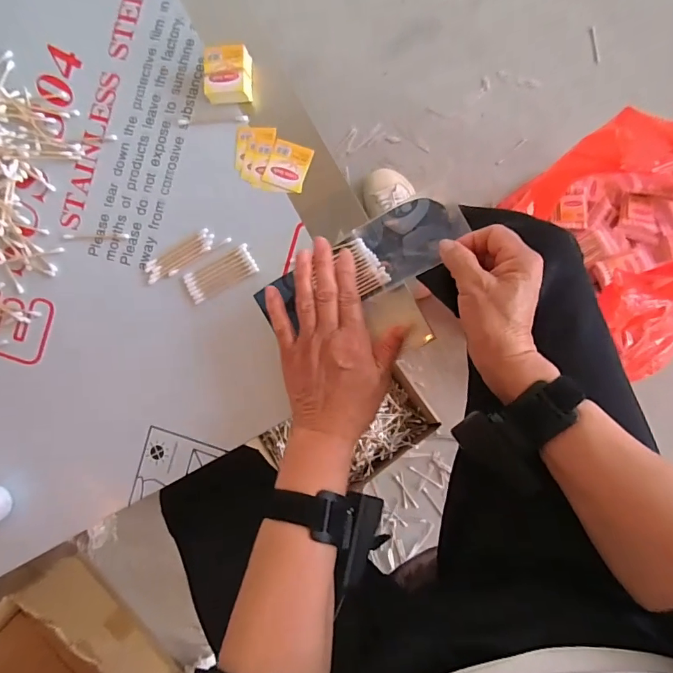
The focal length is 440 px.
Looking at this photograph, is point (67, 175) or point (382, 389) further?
point (67, 175)

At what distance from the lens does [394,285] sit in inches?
16.04

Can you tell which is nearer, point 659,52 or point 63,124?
point 63,124

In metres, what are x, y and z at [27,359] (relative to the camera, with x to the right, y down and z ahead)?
(-0.320, 0.024, 0.452)

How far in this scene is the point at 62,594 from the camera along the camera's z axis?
2.568 feet

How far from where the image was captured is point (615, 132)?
18.92 inches

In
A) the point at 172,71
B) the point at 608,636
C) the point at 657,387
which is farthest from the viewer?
the point at 657,387

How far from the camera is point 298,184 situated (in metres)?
0.426

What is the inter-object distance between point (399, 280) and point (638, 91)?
77.2 centimetres

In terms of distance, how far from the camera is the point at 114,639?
0.793 meters

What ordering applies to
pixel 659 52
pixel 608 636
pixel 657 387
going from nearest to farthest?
1. pixel 608 636
2. pixel 659 52
3. pixel 657 387

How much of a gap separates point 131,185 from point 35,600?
754mm

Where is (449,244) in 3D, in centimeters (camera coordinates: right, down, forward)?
(9.2, -7.5, 35.4)

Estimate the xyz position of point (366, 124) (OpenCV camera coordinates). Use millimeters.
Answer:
(61, -428, 881)

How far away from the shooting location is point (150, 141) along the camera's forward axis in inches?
17.57

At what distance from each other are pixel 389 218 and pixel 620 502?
284 mm

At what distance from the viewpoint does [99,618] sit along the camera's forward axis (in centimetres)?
79.7

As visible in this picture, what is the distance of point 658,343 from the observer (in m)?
0.738

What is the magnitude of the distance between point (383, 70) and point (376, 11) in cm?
12.3

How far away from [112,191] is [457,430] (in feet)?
1.346

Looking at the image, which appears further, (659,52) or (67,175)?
(659,52)

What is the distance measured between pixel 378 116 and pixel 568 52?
379 millimetres

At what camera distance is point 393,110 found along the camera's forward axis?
0.878 m
